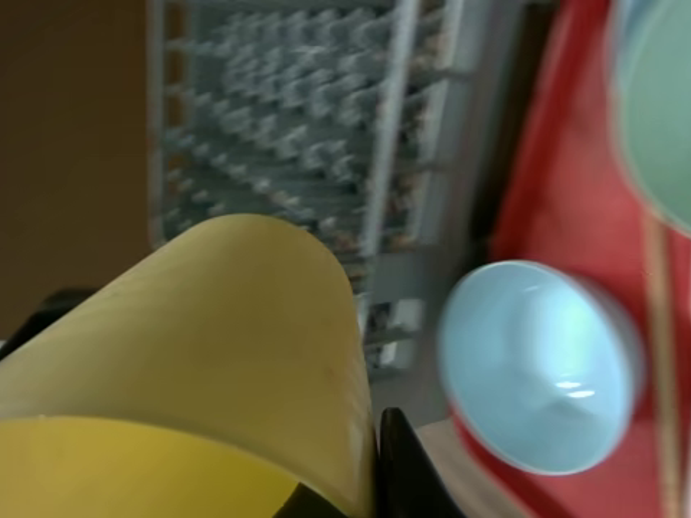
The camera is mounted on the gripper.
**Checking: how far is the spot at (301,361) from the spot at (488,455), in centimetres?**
Around 30.3 cm, point to point.

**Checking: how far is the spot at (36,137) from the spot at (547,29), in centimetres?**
Around 65.4 cm, point to point.

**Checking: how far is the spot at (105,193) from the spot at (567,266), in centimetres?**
Around 66.2 cm, point to point.

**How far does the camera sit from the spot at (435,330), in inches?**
About 12.9 in from the camera.

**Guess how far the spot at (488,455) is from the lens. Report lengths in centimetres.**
Its depth is about 33.4 cm.

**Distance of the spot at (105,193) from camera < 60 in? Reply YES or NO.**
YES.

